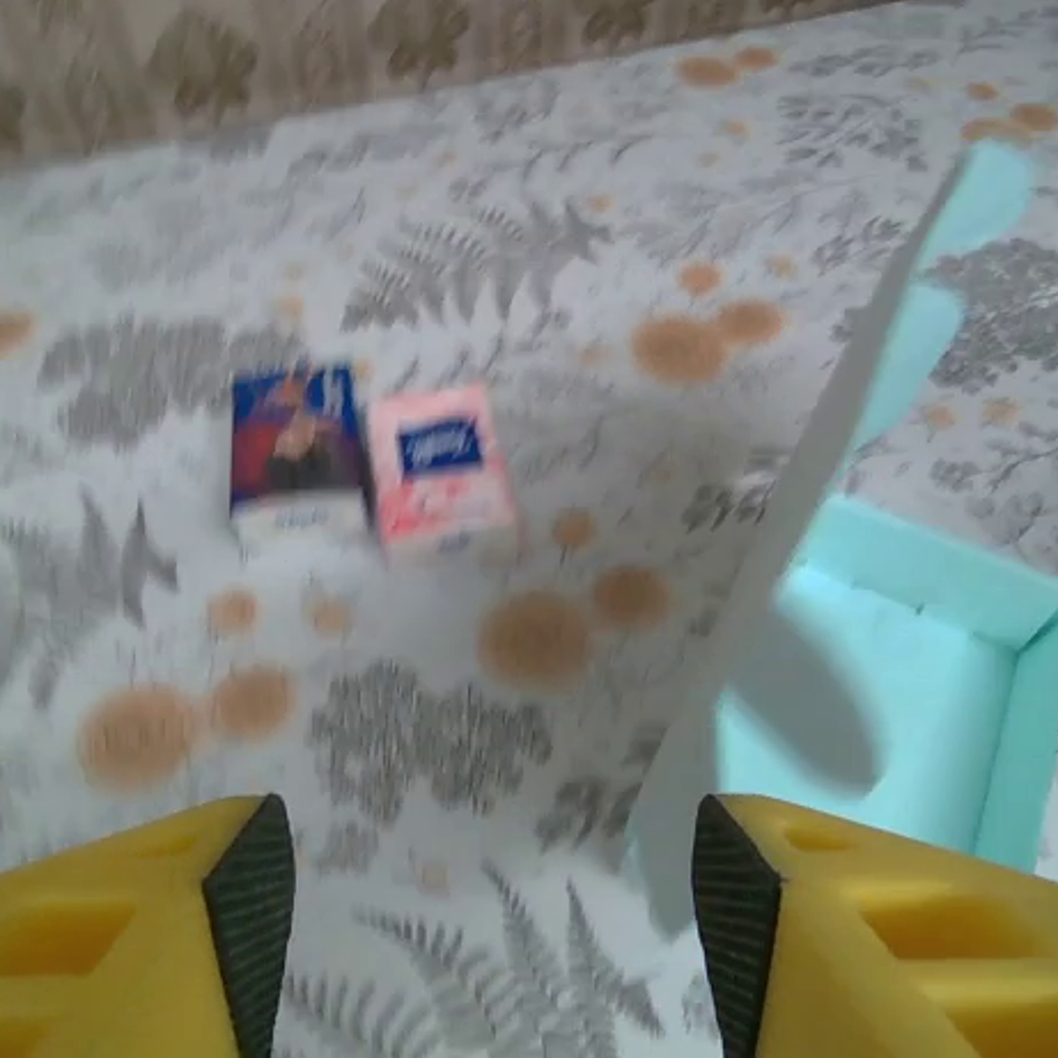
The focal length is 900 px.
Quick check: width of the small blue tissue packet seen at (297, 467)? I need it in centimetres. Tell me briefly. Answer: Close to 5.2 cm.
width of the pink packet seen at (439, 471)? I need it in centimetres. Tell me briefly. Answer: Probably around 5.1 cm.
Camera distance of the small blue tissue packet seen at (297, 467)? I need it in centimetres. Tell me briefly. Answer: About 35.2 cm.
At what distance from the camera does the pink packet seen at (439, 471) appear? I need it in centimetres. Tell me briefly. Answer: About 35.0 cm from the camera.
